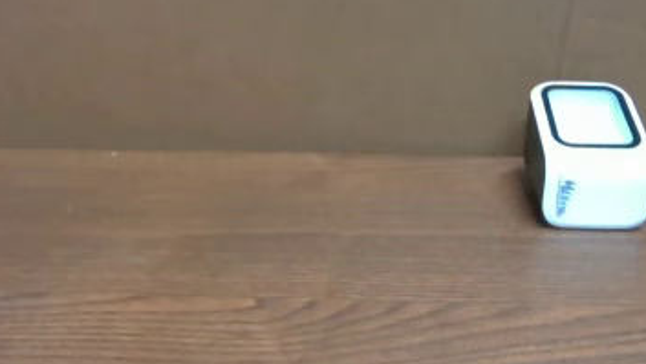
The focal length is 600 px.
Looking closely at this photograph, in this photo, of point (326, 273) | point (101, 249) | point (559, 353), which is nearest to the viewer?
point (559, 353)

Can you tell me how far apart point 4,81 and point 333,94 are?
36.5 cm

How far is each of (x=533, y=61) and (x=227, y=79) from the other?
313 millimetres

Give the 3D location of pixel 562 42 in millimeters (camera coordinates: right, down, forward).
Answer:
(234, -135, 575)

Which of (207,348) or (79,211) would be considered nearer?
(207,348)

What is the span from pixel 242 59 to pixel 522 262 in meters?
0.356

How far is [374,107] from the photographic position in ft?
2.079

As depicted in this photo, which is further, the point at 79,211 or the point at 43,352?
the point at 79,211

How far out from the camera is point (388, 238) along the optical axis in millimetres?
476

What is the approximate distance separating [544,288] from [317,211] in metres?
0.202

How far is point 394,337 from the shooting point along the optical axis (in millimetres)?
366

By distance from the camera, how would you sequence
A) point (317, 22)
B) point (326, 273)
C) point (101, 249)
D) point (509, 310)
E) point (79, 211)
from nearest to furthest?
point (509, 310)
point (326, 273)
point (101, 249)
point (79, 211)
point (317, 22)

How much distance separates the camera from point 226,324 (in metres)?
0.383

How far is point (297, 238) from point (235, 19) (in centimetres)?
25.6

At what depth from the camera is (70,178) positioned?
0.592m

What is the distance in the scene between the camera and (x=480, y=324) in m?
0.374

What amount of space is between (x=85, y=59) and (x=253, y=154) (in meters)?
0.207

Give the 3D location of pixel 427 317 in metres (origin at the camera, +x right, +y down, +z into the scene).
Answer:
(0.069, 0.090, 0.384)

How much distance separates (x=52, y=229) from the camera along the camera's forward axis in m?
0.503

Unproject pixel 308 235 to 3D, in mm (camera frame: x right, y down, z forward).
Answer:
(-11, 44, 483)

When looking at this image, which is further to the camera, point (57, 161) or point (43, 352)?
point (57, 161)

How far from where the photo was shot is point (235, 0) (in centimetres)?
60.8

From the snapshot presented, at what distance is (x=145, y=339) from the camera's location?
0.373 m
